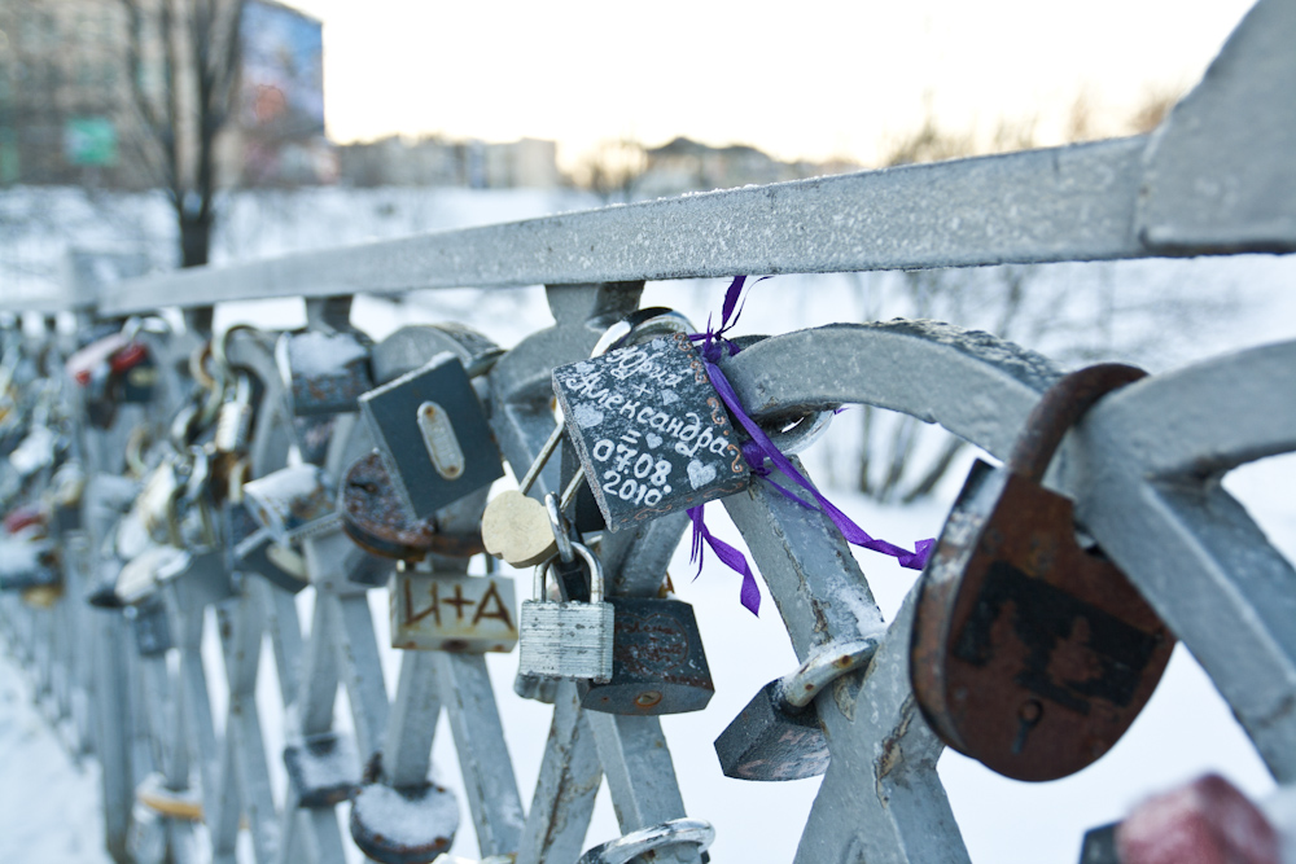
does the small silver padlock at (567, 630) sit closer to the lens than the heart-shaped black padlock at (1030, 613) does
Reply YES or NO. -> NO
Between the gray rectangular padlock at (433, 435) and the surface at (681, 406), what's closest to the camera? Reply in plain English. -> That's the surface at (681, 406).
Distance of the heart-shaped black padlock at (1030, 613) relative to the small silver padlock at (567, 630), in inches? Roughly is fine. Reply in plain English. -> They're about 9 inches apart.
